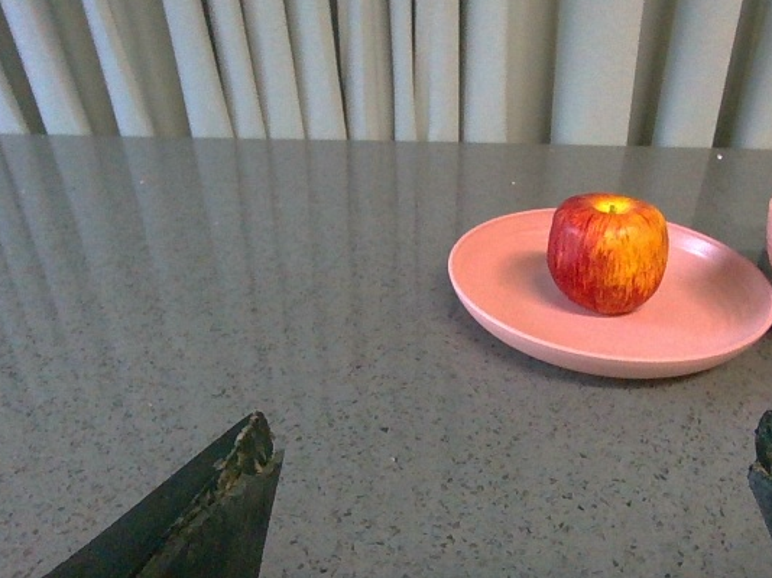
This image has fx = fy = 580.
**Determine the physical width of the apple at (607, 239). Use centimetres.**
Approx. 7 centimetres

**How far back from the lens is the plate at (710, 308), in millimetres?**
Approx. 352 millimetres

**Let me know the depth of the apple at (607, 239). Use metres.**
Approx. 0.32 metres

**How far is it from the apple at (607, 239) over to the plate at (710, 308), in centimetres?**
Approx. 9 centimetres

